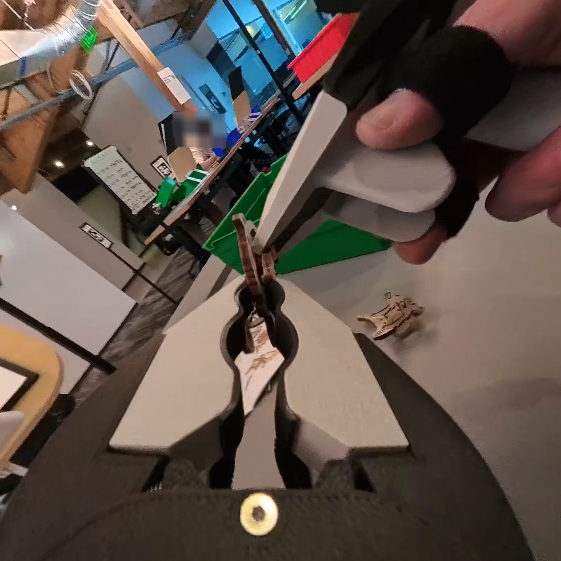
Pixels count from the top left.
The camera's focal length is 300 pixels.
Camera-to-surface at (42, 52) range (cm)? Answer: 324.2 cm
How far would I have to move to get from the surface at (187, 299) to the wooden model near (250, 255) in a straight line (cm)? Answer: 63.1 cm
Depth reading at the surface at (187, 299) (cm)? Answer: 71.6 cm
How far does the surface at (12, 551) lie from the point of view of this shot (cm)? Answer: 4.1 cm
